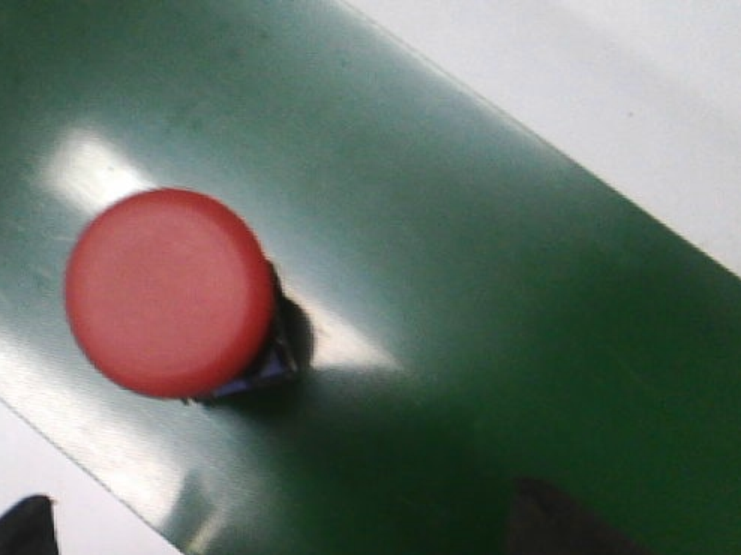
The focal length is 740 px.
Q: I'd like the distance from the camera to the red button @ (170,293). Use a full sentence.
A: The depth of the red button @ (170,293) is 119 millimetres.
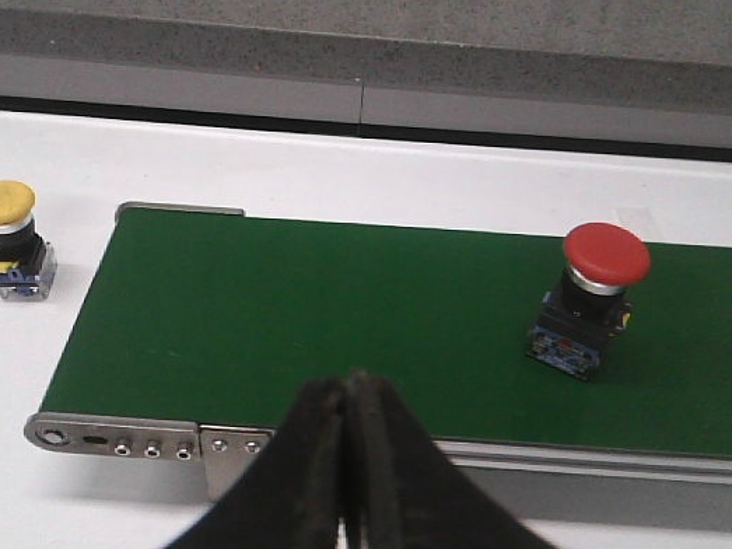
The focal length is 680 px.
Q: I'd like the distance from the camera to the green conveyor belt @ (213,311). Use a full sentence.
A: The depth of the green conveyor belt @ (213,311) is 370 millimetres.
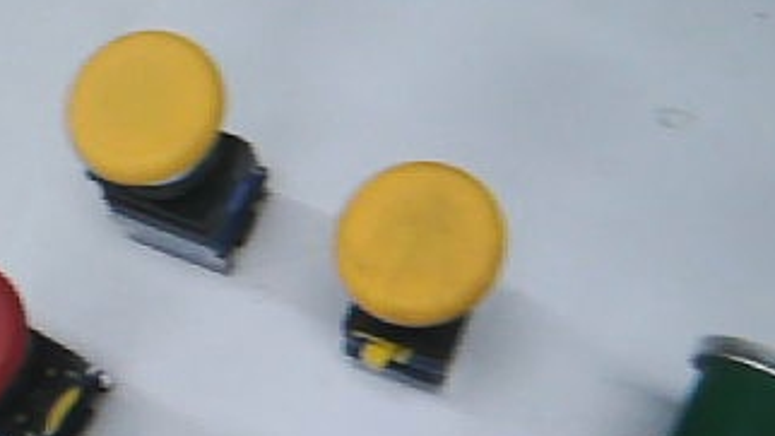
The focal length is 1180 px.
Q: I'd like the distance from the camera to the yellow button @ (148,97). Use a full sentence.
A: The depth of the yellow button @ (148,97) is 275 millimetres.
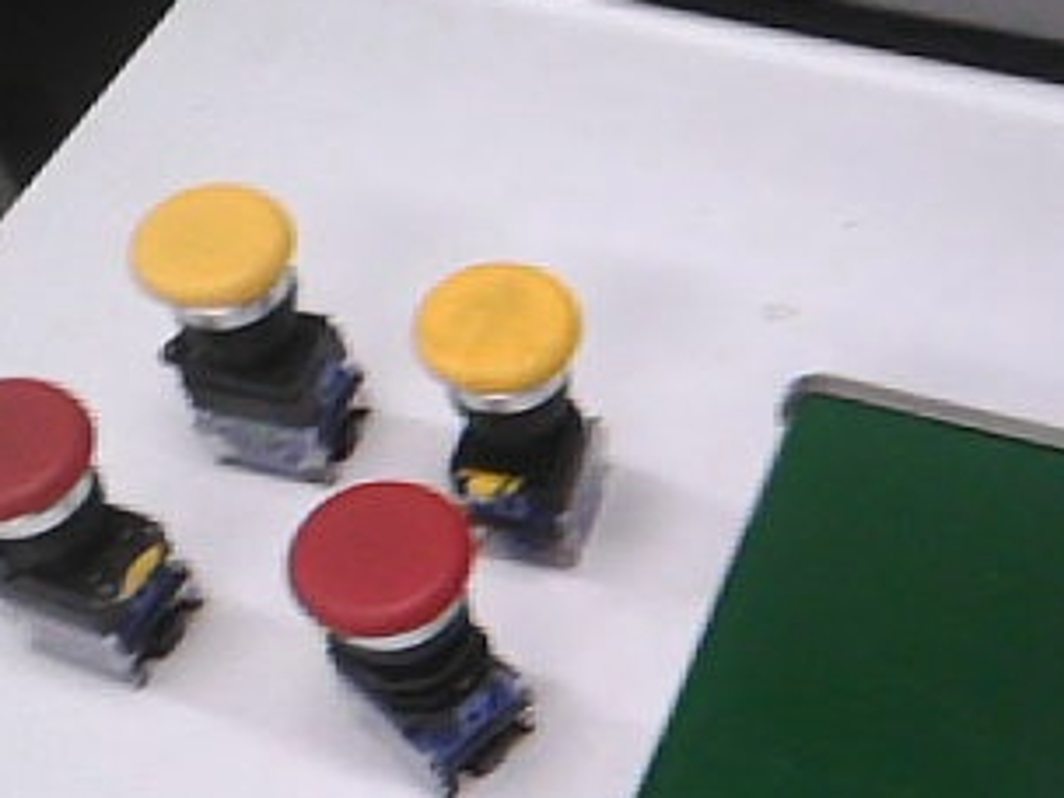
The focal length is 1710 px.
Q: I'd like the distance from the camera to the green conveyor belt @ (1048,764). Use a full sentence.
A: The depth of the green conveyor belt @ (1048,764) is 326 millimetres.
